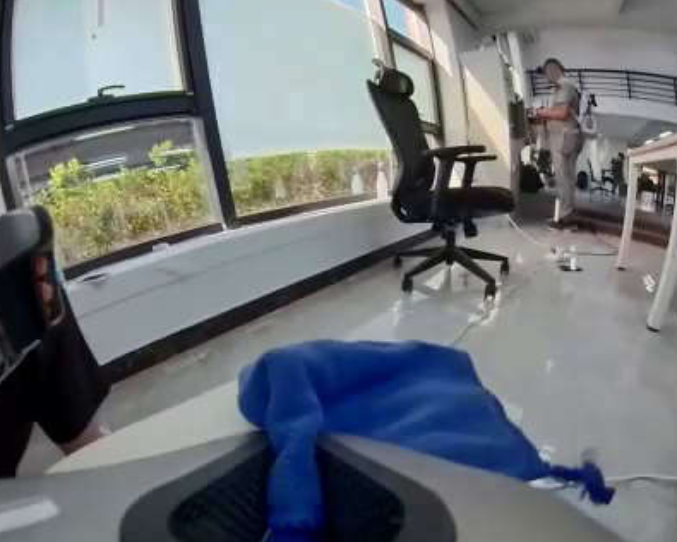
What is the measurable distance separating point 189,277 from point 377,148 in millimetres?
1839

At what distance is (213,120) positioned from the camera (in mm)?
1064

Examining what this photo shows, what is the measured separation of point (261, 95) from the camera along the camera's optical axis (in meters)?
1.312

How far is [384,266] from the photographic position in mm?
1630

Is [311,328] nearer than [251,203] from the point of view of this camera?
Yes

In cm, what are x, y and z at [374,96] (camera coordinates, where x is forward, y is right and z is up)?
(110.3, 18.2, 79.5)

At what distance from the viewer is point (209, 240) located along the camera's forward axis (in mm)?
990

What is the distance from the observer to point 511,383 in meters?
0.634

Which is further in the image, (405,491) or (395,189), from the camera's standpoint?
(395,189)

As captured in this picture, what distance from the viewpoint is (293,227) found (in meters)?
1.202

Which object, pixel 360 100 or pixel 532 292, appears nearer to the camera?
pixel 532 292

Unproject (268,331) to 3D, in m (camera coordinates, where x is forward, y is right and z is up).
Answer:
(1.001, -0.283, -0.246)

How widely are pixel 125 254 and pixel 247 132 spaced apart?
0.891 m

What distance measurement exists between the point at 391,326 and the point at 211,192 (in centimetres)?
102.9

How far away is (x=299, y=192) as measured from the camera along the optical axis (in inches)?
62.99

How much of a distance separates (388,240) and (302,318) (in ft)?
3.056

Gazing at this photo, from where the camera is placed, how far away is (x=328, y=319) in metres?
1.062

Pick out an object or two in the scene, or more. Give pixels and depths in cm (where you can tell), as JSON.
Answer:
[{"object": "pale lid", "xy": [153, 427]}, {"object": "cloth", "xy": [386, 398]}, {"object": "office chair", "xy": [444, 199], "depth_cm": 104.9}]
